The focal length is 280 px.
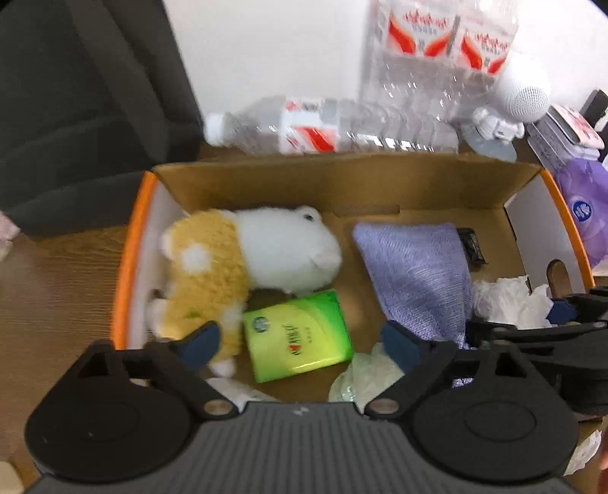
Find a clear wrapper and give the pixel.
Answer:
(361, 376)

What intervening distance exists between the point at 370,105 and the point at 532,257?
203 mm

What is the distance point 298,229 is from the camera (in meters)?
0.178

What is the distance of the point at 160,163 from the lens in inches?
7.48

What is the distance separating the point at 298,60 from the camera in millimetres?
232

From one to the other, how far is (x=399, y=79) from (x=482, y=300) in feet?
0.646

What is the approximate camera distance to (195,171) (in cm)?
17.9

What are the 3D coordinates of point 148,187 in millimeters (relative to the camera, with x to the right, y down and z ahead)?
(-105, -45, 170)

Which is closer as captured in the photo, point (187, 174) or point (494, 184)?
point (187, 174)

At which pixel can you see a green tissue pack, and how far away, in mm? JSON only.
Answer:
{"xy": [296, 334], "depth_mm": 176}

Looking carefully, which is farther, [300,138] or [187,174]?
[300,138]

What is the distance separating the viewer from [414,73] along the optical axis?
19.8 cm

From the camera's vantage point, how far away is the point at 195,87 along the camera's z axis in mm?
246

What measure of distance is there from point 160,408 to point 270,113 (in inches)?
8.66

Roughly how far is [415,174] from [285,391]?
0.180 m

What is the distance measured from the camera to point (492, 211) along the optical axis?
235mm

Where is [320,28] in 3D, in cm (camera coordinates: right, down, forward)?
(1.7, -20.8, 20.0)

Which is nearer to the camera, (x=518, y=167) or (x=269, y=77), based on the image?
(x=518, y=167)

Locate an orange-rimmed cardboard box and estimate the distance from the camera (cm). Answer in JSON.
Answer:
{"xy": [342, 179], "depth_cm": 19.6}

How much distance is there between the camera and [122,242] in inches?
9.28
